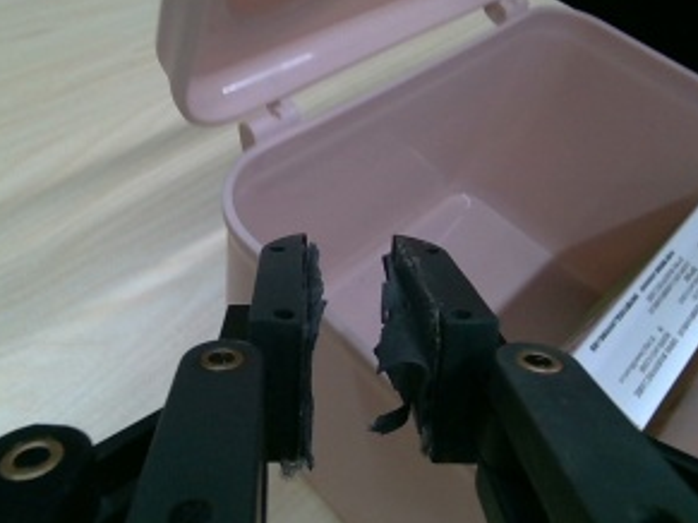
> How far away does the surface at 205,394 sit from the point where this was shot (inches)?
2.4 inches
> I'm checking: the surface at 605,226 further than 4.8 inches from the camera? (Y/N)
Y
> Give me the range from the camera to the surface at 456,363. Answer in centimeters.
7.4 centimeters
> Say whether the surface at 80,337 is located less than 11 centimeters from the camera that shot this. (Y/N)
N
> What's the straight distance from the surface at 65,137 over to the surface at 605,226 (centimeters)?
32.3 centimeters
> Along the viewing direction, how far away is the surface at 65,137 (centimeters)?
30.7 centimeters
